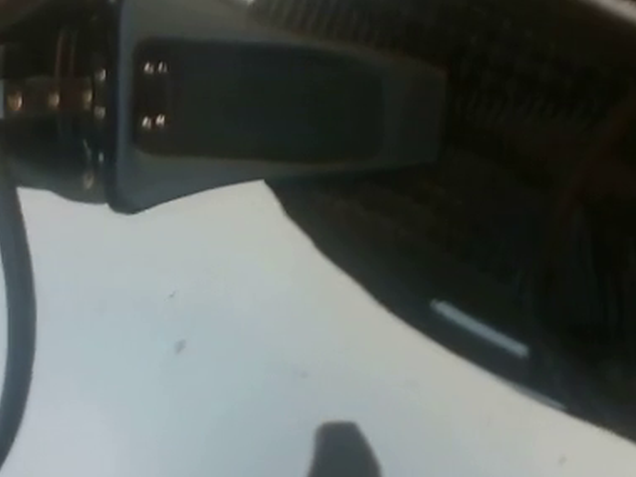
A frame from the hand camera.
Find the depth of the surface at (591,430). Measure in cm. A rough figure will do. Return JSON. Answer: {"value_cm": 43}
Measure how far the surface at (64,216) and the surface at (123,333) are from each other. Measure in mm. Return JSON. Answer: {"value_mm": 93}
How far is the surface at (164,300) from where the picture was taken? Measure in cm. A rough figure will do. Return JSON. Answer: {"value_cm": 55}
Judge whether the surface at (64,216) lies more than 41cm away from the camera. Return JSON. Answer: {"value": true}
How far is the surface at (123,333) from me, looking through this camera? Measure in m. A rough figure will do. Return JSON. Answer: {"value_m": 0.55}
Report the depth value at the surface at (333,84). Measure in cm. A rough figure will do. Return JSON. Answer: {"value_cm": 22}
